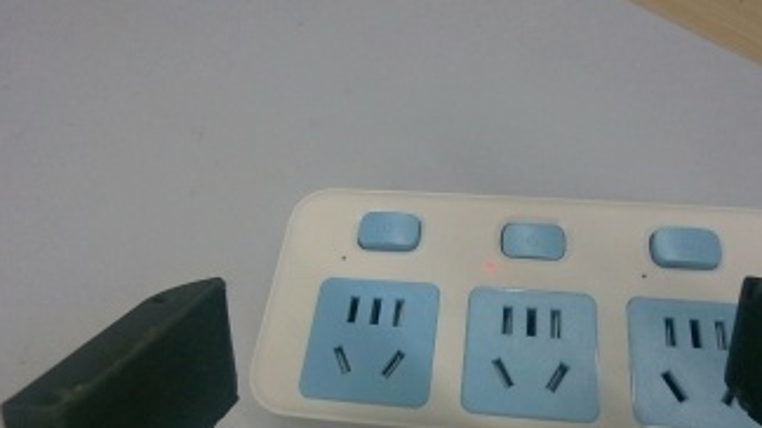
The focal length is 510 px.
[request] Which way should a wrist camera swing, right or left, to re-center its view from the socket block at (x=370, y=346) to the power strip? Format: JSON
[reply] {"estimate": "right"}
[request] From the camera's spot, on which side of the power strip should I tell someone to look for the socket block at (x=370, y=346), left or right? Format: JSON
[reply] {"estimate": "left"}
